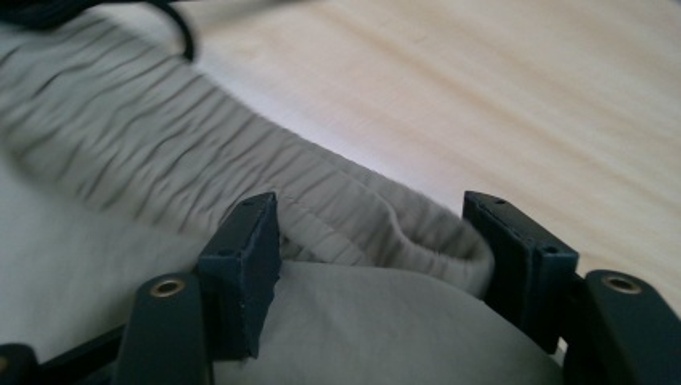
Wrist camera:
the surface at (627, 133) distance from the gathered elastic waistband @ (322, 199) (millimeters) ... 162
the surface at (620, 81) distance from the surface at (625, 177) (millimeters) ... 55
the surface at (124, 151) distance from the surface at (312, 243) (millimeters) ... 57
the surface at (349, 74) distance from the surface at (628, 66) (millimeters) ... 156
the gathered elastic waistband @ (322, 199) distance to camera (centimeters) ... 10.5
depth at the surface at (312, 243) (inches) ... 3.9
